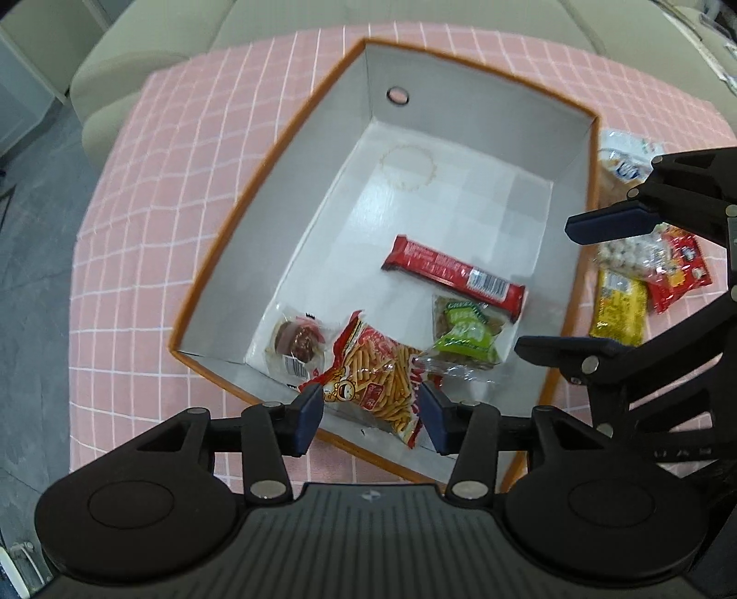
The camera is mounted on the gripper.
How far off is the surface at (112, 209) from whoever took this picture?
33.5 cm
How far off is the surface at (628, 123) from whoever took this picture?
32.1 cm
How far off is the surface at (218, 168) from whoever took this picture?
33.1 cm
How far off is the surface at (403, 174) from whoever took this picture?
31.4 cm
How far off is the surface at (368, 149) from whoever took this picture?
32.3 cm
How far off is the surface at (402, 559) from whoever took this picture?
4.2 cm
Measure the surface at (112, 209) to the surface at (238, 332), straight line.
28.1 cm
